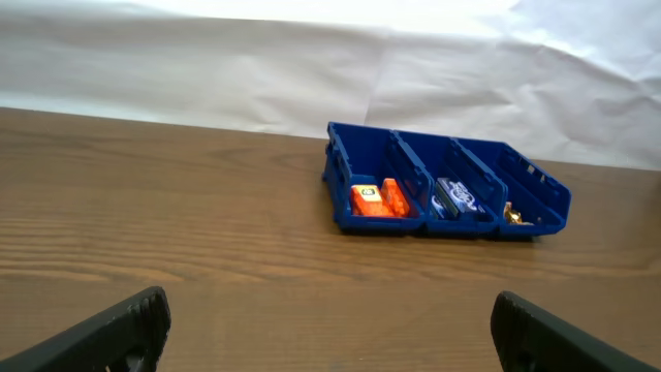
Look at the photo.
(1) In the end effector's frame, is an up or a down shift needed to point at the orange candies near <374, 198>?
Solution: down
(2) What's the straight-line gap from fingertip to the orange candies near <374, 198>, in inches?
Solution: 13.1
